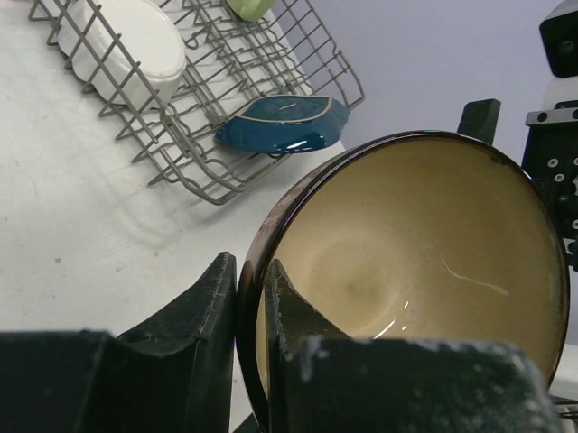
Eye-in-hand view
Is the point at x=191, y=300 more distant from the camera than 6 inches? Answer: No.
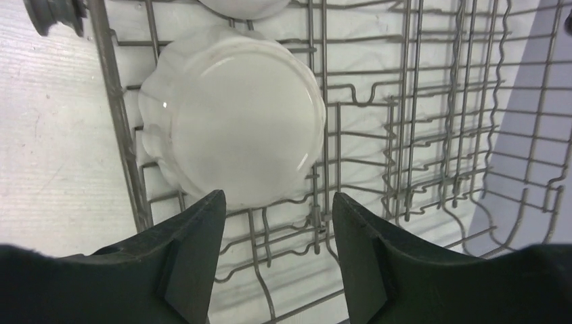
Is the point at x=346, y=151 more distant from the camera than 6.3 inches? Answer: Yes.
